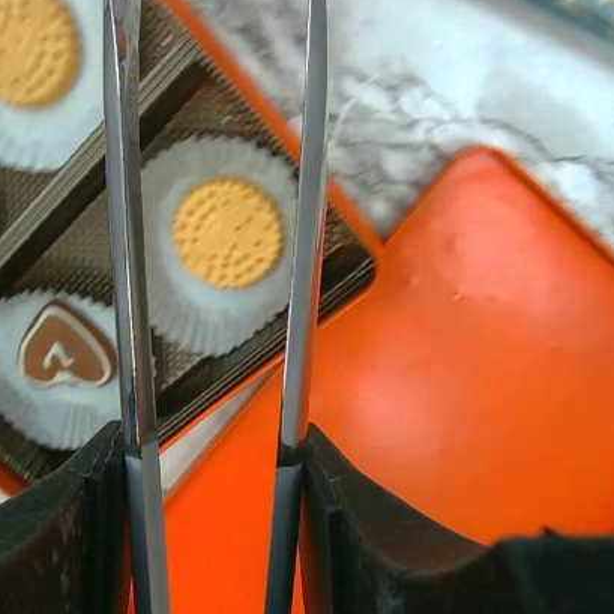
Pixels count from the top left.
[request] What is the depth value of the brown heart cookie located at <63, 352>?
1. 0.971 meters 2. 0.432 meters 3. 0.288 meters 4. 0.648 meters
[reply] 3.
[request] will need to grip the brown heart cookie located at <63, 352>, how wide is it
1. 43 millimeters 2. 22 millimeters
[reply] 1.
